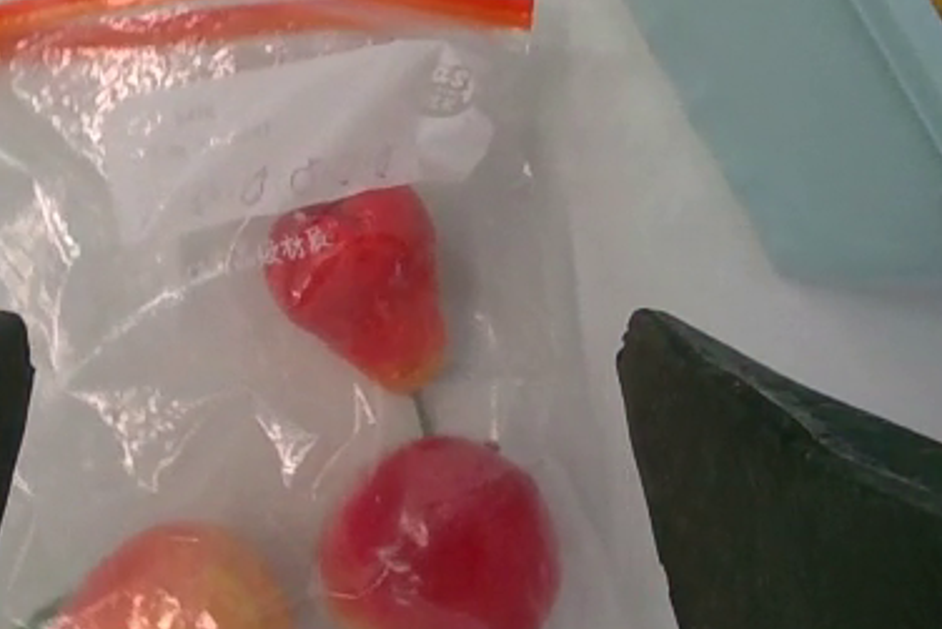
Q: Judging by the image, which way, down or up, should the bagged red apple go to reach the teal bin at (870, 161)? Format: JSON
A: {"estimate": "up"}
Q: Seen in the photo, is the bagged red apple positioned left or right of the teal bin at (870, 161)? Format: JSON
A: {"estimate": "left"}
Q: Will the fingertips stop short of the bagged red apple if the gripper is pushed forward 0.08m? Format: JSON
A: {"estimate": false}
